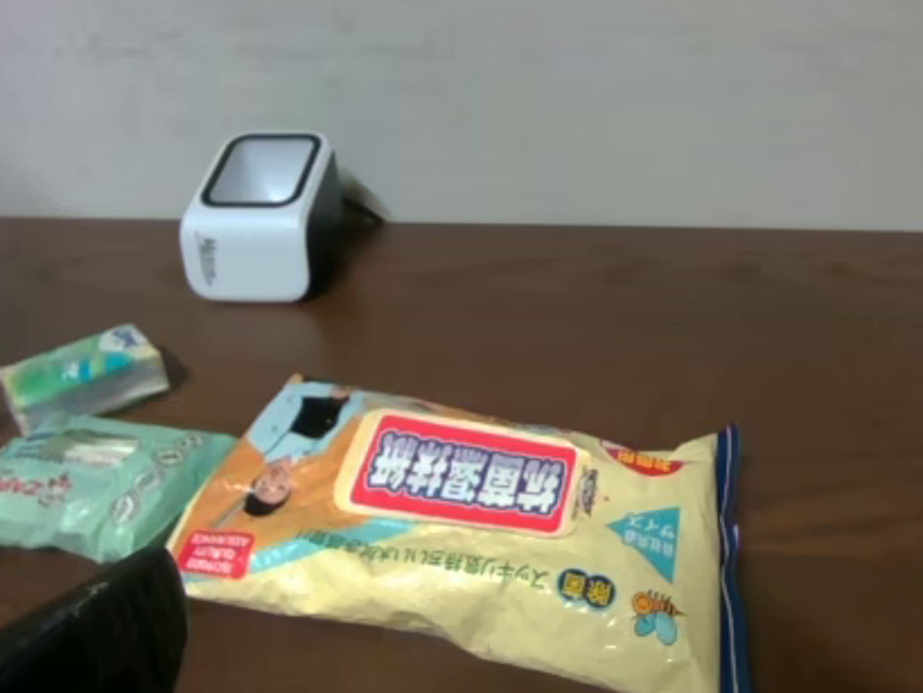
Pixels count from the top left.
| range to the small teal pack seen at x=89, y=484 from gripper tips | 11.2 inches |
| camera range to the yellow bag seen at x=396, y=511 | 10.8 inches |
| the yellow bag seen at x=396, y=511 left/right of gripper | left |
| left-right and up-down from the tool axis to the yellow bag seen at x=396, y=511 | 2.1 inches left, 4.0 inches down |
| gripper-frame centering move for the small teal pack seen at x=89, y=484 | 7.5 inches left, 4.5 inches down |
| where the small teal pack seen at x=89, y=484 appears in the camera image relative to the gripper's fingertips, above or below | above |
